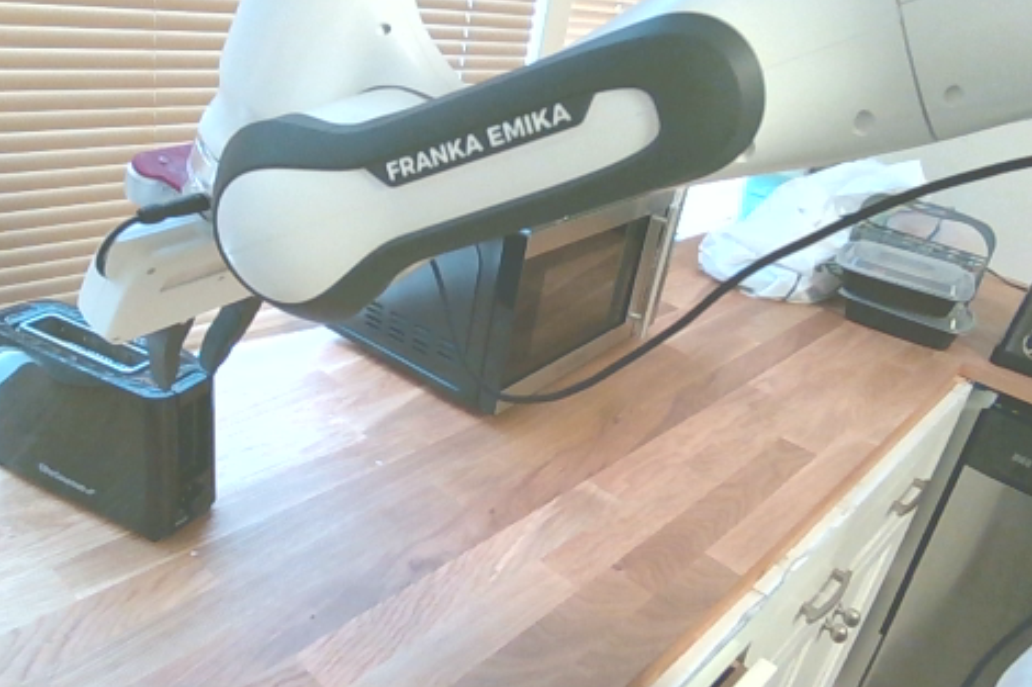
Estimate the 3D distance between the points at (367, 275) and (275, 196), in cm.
5.3
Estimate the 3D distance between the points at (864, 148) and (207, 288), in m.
0.399
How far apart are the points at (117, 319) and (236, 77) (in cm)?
16.2
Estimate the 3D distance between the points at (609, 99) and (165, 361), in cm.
41.0
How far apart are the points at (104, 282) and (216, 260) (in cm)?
7.0
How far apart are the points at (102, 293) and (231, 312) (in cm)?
13.9
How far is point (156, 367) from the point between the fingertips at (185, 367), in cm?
3.7
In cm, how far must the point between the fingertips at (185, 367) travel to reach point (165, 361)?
5.2
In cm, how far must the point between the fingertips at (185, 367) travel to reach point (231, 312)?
6.1
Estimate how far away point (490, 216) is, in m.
0.361
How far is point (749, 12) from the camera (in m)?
0.321
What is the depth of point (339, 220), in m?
0.382
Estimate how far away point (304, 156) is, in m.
0.382
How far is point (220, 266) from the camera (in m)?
0.568
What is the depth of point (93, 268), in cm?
51.8
